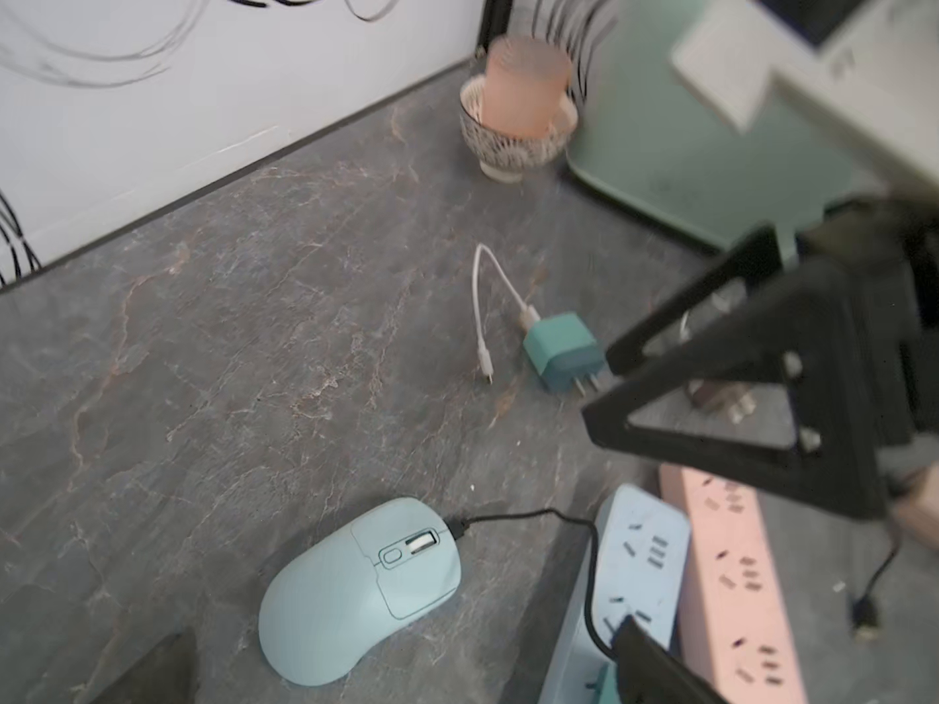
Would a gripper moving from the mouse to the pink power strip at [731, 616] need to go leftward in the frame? no
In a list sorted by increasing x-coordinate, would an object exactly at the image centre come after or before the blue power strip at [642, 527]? before
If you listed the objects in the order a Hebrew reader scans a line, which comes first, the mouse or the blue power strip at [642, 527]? the blue power strip
